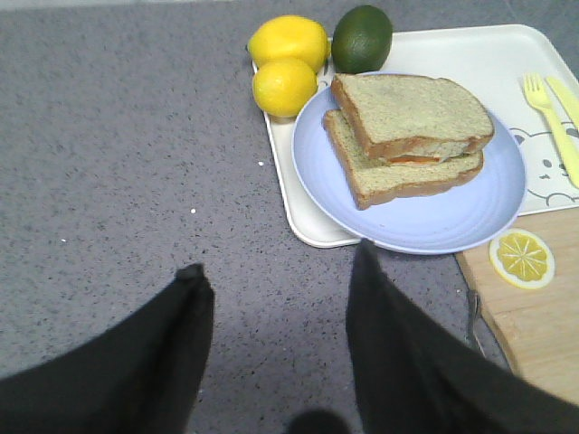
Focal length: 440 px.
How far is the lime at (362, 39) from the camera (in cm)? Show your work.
Real size ~ 6.3 cm
Endpoints: (333, 36), (391, 43)
Apparent size = sqrt((391 - 333)**2 + (43 - 36)**2) = 58 px
Depth = focal length * real size / apparent size = 440 * 6.3 / 58 = 47.8 cm
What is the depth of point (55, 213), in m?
0.407
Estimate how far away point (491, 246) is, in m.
0.400
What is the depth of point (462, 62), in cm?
55.0
